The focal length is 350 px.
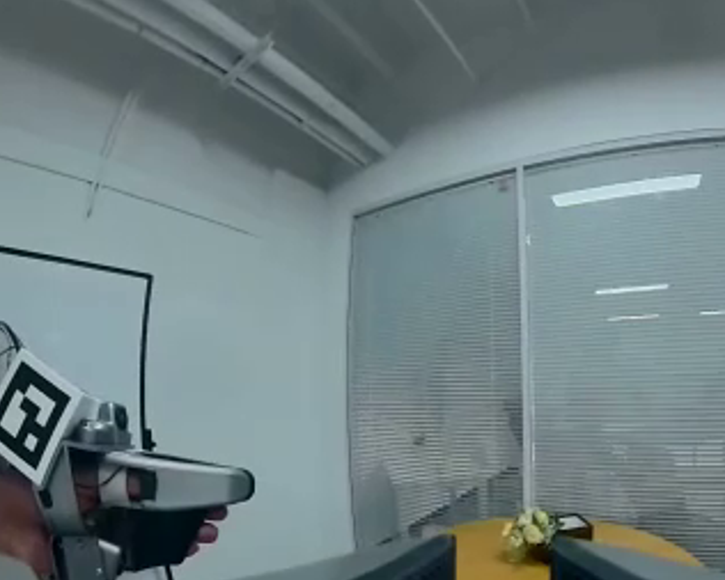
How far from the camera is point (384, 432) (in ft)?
6.037

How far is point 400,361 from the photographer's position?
186.1cm

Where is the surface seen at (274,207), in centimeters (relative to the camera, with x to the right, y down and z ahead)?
(-53.0, -48.9, 223.8)

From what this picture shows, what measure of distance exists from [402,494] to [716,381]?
5.334 ft

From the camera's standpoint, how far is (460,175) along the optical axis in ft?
6.049

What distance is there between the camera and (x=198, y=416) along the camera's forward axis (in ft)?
5.416

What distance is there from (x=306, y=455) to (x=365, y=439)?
14.38 inches

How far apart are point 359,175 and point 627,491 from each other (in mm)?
2402

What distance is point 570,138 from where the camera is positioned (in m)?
1.473

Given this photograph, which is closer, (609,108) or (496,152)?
(609,108)

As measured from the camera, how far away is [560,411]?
1196 mm

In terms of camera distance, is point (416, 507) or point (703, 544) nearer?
point (703, 544)

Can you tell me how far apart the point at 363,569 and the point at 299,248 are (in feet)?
7.548

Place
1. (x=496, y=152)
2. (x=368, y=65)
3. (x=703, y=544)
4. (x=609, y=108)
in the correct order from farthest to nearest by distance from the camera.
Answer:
(x=368, y=65)
(x=496, y=152)
(x=609, y=108)
(x=703, y=544)

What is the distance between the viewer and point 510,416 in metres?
1.353

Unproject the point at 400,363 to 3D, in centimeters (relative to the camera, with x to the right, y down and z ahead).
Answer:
(19.0, 38.7, 185.8)

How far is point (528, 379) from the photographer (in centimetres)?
132.7

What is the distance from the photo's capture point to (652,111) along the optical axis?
121.8cm

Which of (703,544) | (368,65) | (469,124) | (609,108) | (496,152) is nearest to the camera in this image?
(703,544)

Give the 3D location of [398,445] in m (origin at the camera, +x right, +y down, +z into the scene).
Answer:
(0.150, 0.820, 1.755)

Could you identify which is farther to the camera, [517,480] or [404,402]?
[404,402]

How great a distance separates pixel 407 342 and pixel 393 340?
97 millimetres

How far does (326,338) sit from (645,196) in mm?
1919
